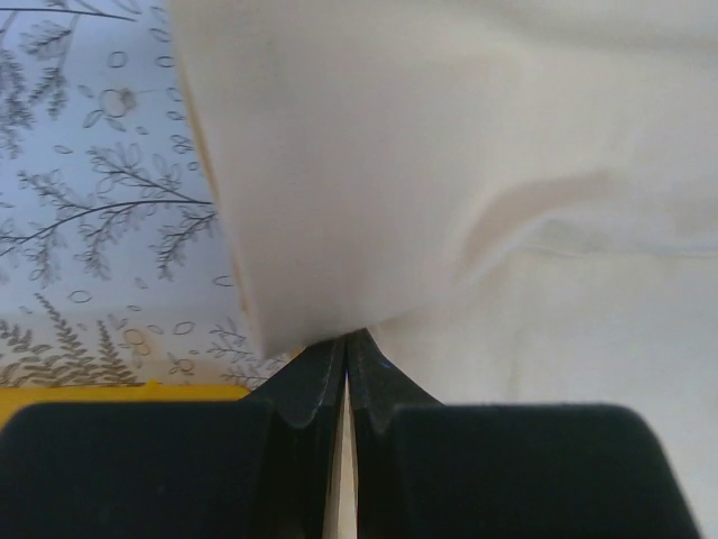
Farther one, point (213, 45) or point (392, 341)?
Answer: point (392, 341)
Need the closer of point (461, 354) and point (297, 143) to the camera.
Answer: point (297, 143)
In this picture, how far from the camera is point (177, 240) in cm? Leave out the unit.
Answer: 16.2
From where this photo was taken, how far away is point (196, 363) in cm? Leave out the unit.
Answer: 18.6
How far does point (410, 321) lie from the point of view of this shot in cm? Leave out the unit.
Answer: 15.8
